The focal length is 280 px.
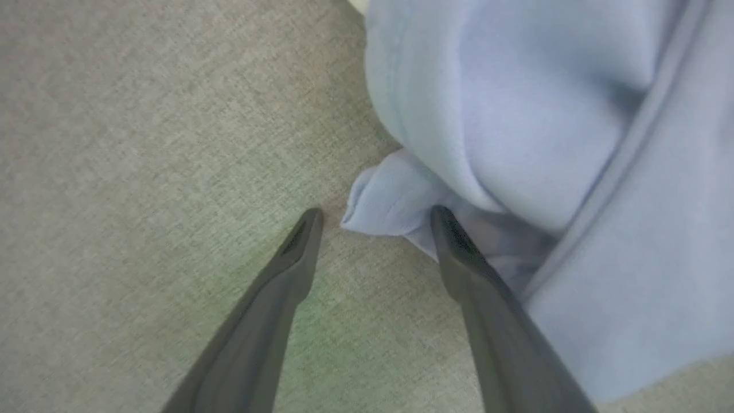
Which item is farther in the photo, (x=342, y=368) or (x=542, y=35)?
(x=342, y=368)

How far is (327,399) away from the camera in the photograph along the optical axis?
4.25 inches

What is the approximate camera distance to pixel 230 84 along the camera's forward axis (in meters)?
0.087

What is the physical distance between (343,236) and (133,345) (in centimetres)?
8.7

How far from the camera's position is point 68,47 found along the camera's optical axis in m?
0.083

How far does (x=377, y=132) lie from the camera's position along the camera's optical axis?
0.092 m

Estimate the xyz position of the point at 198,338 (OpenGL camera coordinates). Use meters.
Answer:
(-0.060, -0.051, -0.100)

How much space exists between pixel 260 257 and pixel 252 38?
0.228 feet

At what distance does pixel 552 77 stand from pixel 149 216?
0.131 metres

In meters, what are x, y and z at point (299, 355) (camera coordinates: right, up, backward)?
(-0.024, -0.060, -0.105)

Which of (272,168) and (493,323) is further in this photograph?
(272,168)

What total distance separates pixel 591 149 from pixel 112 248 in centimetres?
15.4

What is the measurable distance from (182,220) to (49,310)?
6.4cm

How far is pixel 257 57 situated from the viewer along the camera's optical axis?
8.6 centimetres

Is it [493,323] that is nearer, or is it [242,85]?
[493,323]

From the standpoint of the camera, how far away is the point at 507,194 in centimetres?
8.0

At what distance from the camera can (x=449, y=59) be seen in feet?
0.232

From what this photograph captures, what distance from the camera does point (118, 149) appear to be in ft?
0.293

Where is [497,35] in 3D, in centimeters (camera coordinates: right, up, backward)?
(3.5, 4.2, -7.4)

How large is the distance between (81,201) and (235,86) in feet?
0.215

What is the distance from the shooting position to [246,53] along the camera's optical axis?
0.281 ft
